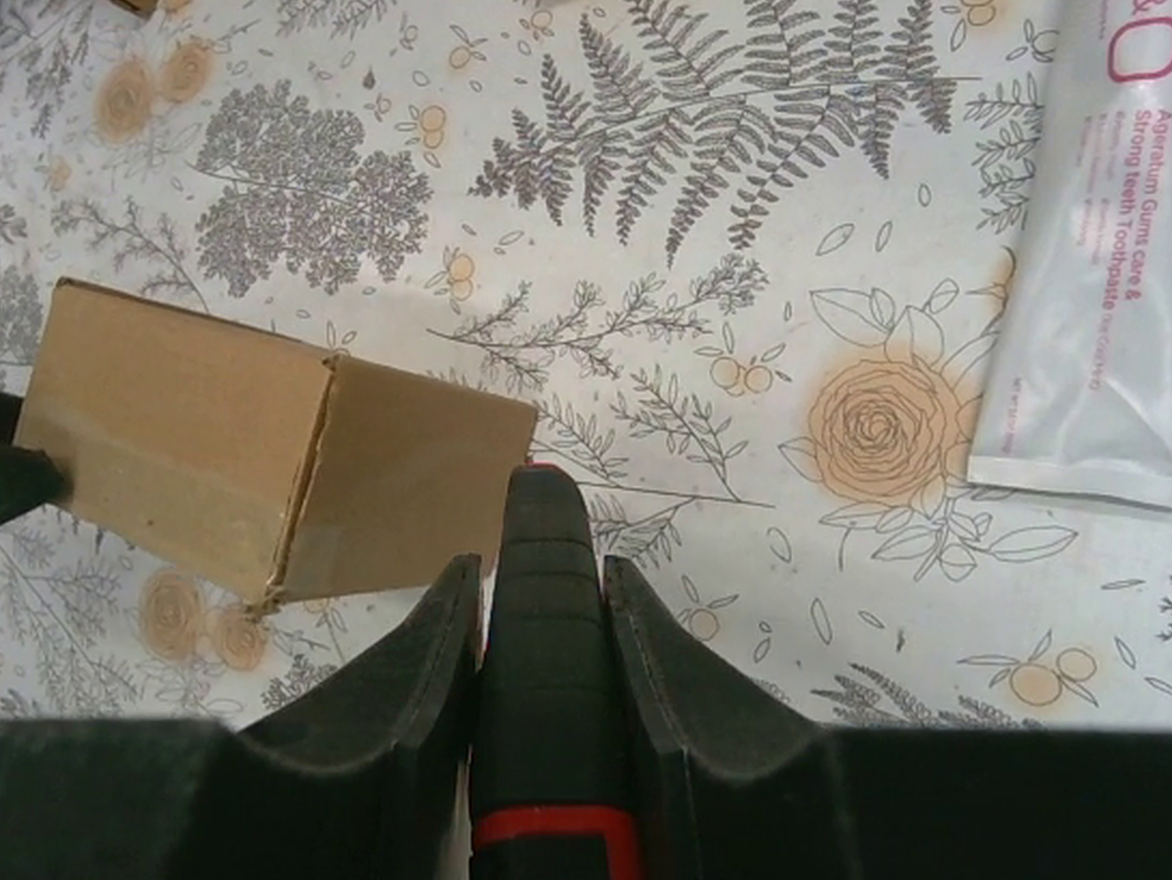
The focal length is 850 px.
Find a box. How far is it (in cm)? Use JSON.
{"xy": [289, 470], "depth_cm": 19.8}
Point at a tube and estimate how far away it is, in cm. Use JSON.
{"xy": [1087, 412], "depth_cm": 20.8}
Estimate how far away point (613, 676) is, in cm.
10.6
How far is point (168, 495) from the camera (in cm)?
21.4
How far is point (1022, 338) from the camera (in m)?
0.213
